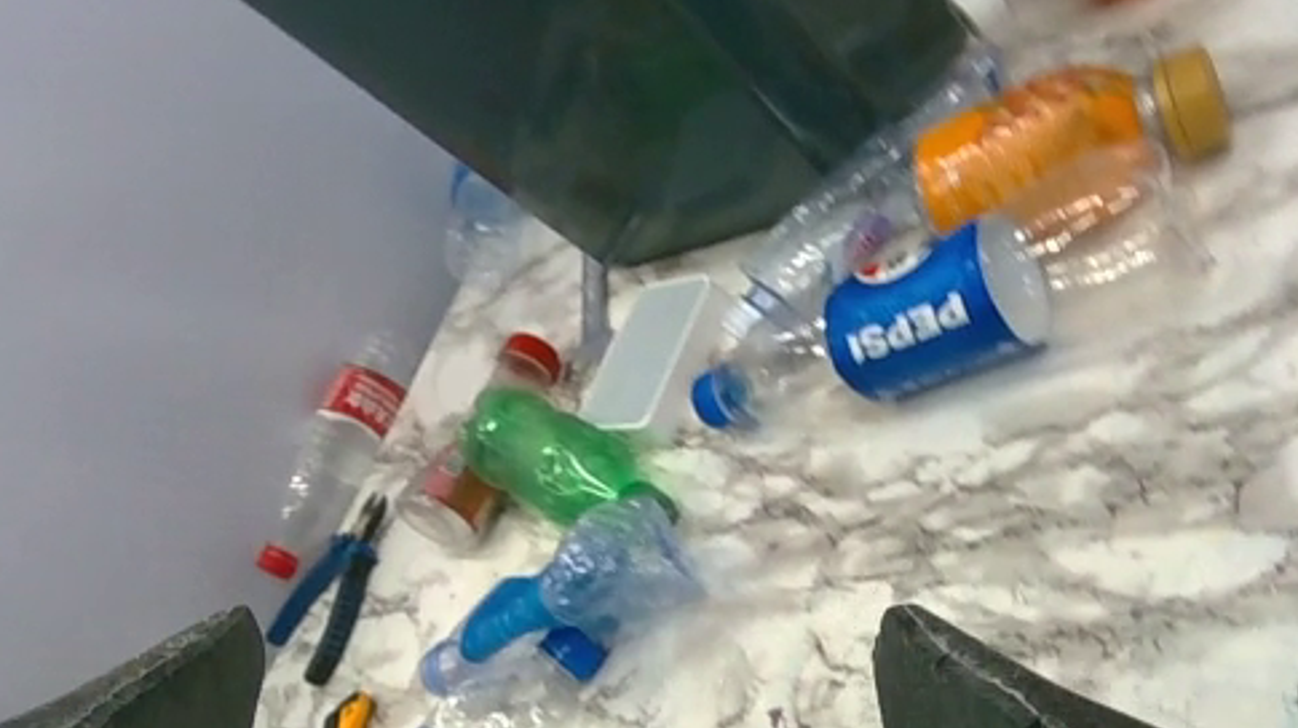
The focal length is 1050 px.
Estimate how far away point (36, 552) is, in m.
0.77
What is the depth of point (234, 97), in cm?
85.1
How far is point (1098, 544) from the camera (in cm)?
37.4
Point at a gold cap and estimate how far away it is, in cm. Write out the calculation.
Pixel: (1181, 78)
Opposite edges: (1176, 52), (1206, 157)
Size in the image = sqrt((1206 - 1176)**2 + (157 - 52)**2) = 109 px
True size ~ 4.2 cm
Depth = focal length * true size / size in the image = 1050 * 4.2 / 109 = 40.5 cm
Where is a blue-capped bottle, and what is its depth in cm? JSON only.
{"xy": [1034, 274], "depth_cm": 41.5}
